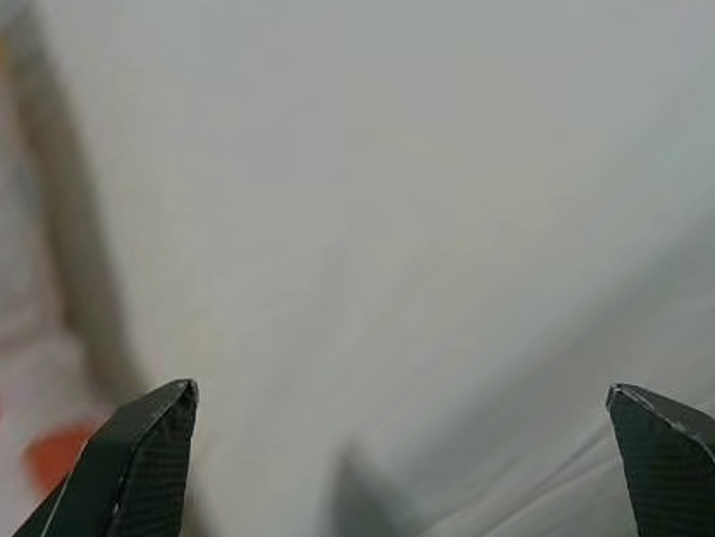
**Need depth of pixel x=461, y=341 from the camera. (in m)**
Maybe 0.174m.

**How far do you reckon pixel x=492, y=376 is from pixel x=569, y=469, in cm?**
2.9cm or so.

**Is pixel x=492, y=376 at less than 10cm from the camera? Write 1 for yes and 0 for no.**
0

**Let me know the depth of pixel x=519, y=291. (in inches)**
Pixel x=519, y=291 sits about 6.7in away.

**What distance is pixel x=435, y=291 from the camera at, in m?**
Somewhere near 0.179m.

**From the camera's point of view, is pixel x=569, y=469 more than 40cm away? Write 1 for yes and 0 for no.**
0

